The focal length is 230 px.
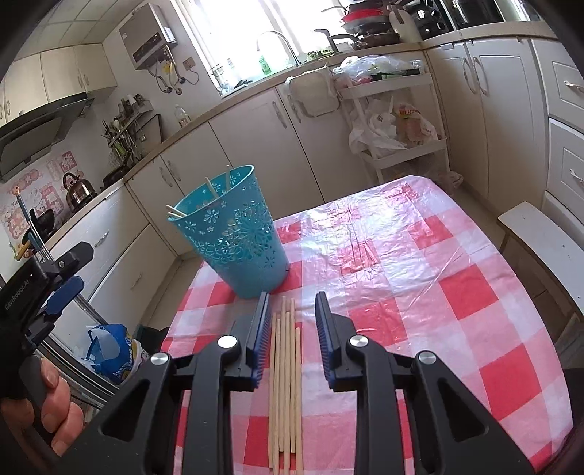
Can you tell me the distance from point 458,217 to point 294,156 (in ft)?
2.973

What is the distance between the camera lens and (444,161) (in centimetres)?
77.9

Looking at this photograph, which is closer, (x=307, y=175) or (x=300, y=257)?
(x=300, y=257)

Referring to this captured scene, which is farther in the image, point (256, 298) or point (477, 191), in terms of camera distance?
point (477, 191)

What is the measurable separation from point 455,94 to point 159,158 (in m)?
1.531

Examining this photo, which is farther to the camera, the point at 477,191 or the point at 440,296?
the point at 477,191

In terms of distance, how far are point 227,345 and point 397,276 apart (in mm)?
228

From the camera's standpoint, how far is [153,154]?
103.9cm

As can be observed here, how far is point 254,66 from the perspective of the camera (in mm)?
1195

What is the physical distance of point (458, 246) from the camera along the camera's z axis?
0.229 meters

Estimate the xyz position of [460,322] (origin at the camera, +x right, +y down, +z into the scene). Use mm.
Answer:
(163, 76, 164)

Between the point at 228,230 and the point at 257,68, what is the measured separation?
5.124 feet

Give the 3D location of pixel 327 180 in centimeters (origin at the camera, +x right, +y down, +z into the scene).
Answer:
(17.3, -32.9, 110.7)

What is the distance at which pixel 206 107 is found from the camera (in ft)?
4.366

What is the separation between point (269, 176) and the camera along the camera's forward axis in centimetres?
112.2

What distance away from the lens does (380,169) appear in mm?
794

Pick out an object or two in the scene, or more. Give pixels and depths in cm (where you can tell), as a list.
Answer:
- holder (234, 234): 25.1 cm
- loose chopsticks (287, 376): 20.3 cm
- white stool (548, 241)
- table (438, 292): 20.3 cm

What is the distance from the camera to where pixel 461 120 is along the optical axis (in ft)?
2.139
